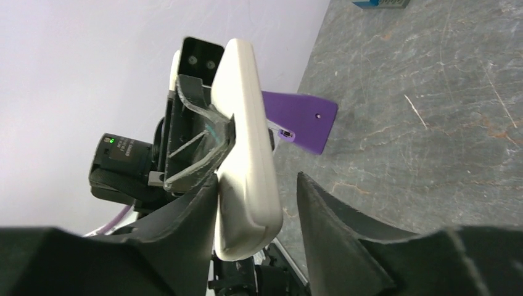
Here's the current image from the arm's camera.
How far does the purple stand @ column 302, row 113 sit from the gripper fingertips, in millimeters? 371
